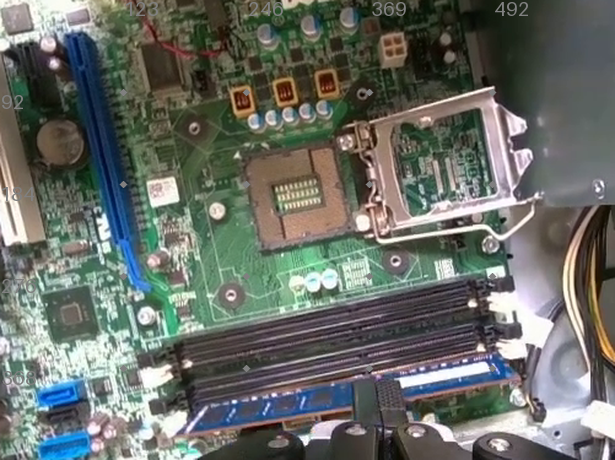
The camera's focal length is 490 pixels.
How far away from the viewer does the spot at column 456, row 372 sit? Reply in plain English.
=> Depth: 18.7 cm.
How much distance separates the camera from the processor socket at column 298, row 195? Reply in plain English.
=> I'd say 21.6 cm.
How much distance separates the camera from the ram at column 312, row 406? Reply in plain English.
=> 18.9 cm or so.
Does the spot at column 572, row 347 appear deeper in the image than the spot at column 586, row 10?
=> yes
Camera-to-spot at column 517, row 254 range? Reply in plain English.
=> 22.4 cm from the camera.
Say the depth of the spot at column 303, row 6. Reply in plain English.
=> Roughly 21.5 cm from the viewpoint.
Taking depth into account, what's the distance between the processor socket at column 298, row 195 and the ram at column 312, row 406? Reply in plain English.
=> Somewhere around 8.9 cm.
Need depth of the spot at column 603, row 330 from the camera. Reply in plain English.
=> It's about 21.4 cm away.
